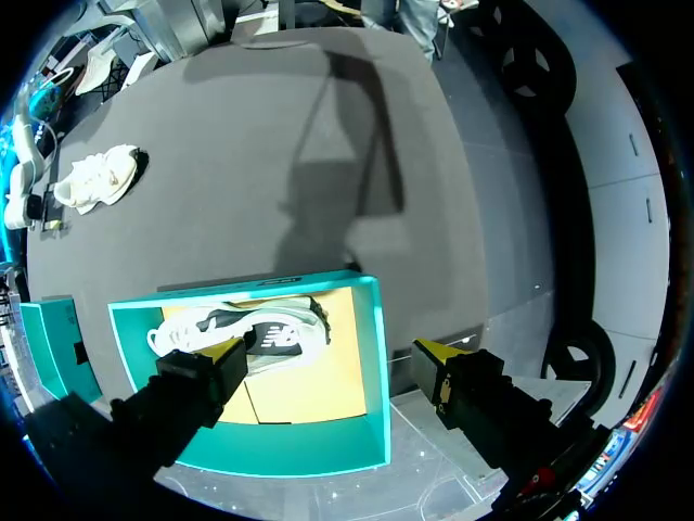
depth of the spot at (330, 220) ... 37.0cm
distance camera to the spot at (441, 201) ... 39.5cm
measured distance the spot at (367, 217) to the spot at (330, 220) ... 6.2cm
depth to the spot at (253, 151) ... 35.3cm
